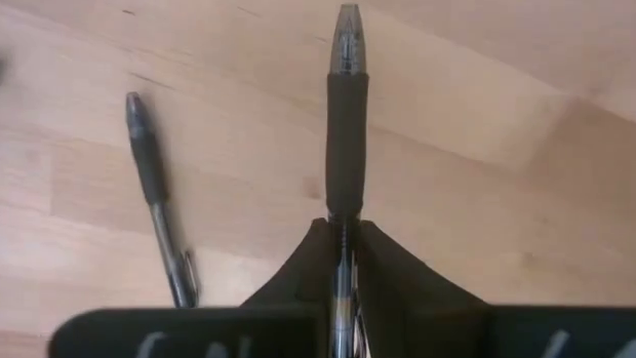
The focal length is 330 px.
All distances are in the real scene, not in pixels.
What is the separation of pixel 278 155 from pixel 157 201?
0.06 metres

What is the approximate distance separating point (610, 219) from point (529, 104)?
0.10m

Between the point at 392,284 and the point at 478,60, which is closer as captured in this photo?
the point at 392,284

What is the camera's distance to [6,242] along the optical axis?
0.578ft

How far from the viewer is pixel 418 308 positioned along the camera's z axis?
0.191ft

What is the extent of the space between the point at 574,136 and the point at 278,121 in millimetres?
153

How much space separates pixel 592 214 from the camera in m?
0.20

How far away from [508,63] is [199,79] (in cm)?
13.9

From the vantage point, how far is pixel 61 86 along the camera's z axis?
142 mm

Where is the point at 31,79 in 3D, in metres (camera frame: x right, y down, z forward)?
(-0.121, -0.042, 0.140)

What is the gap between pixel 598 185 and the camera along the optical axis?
0.19 meters

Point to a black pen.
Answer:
(346, 109)

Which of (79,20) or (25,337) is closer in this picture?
(79,20)

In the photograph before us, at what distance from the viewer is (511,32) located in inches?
5.74

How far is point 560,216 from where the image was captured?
0.20 meters

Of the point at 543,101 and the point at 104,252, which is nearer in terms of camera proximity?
the point at 543,101

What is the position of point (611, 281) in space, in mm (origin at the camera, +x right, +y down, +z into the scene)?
(203, 71, 228)

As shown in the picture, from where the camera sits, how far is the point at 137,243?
182mm
